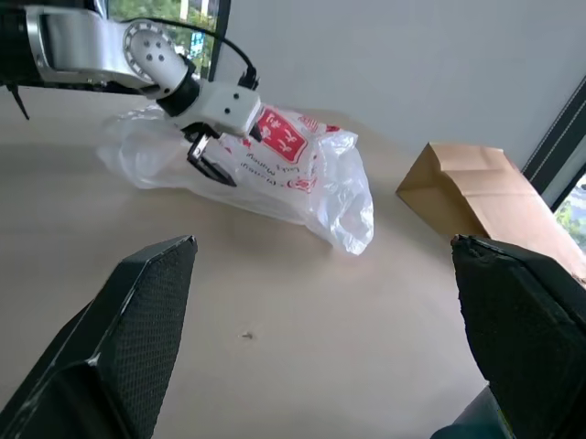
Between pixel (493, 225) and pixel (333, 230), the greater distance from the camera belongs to pixel (493, 225).
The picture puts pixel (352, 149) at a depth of 17.7 inches.
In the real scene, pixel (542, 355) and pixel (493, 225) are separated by 17.1 inches, point to point.
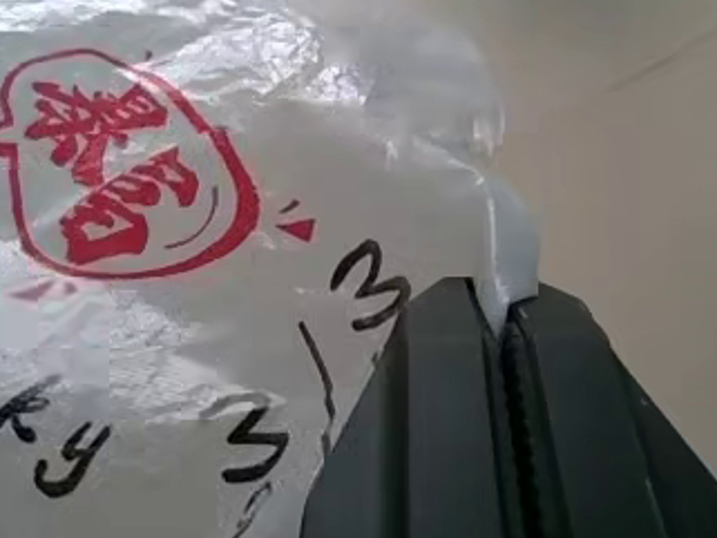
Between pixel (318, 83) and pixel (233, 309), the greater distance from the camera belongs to pixel (318, 83).
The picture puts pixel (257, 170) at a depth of 5.4 inches.
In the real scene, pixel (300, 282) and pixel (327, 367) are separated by 0.6 inches, point to point.
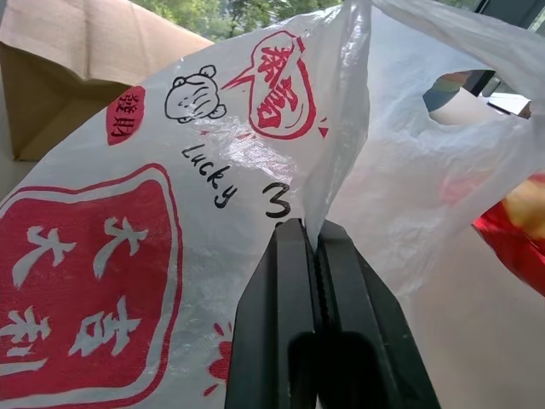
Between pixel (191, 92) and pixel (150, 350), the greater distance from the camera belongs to pixel (191, 92).
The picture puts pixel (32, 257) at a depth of 5.4 inches.
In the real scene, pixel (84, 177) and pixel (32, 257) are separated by 1.6 inches, point to point.
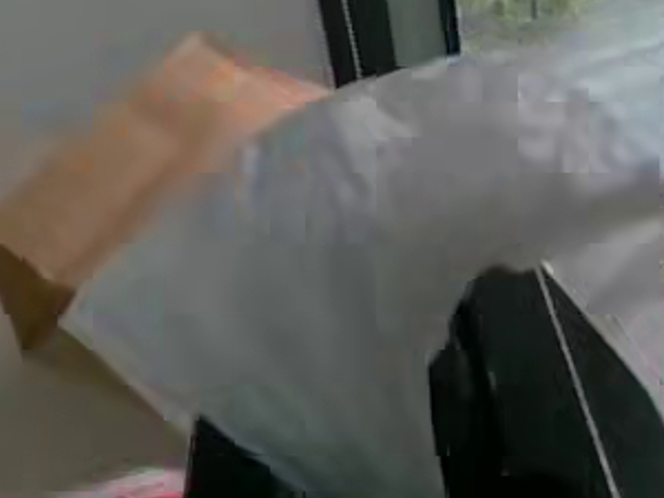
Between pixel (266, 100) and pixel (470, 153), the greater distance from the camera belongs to pixel (266, 100).
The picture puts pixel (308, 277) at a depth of 2.7 inches.
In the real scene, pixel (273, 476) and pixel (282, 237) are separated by 0.7 inches, point to point.
